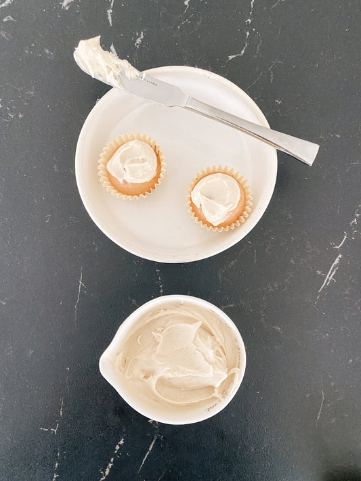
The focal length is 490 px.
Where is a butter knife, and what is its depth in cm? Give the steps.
Location: (219, 115)
Opposite edges: (121, 77), (316, 154)
Size in the image = √((316 − 121)² + (154 − 77)²) = 210 px
True size ≈ 19.1 cm
Depth = focal length × true size ÷ size in the image = 490 × 19.1 ÷ 210 = 44.6 cm
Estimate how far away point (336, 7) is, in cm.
48.8
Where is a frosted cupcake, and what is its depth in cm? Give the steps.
Location: (131, 166)
Opposite edges: (104, 187), (156, 145)
Size in the image = √((156 − 104)² + (187 − 145)²) = 67 px
True size ≈ 6.1 cm
Depth = focal length × true size ÷ size in the image = 490 × 6.1 ÷ 67 = 44.6 cm
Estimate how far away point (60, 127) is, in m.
0.493
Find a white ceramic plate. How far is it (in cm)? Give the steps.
Location: (182, 159)
Opposite edges: (109, 237), (243, 92)
Size in the image = √((243 − 109)² + (237 − 92)²) = 197 px
True size ≈ 19.1 cm
Depth = focal length × true size ÷ size in the image = 490 × 19.1 ÷ 197 = 47.5 cm
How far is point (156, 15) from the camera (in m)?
0.490
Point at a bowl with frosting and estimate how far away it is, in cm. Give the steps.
Location: (176, 360)
Opposite edges: (99, 364), (245, 356)
Size in the image = √((245 − 99)² + (364 − 356)²) = 146 px
True size ≈ 12.9 cm
Depth = focal length × true size ÷ size in the image = 490 × 12.9 ÷ 146 = 43.3 cm
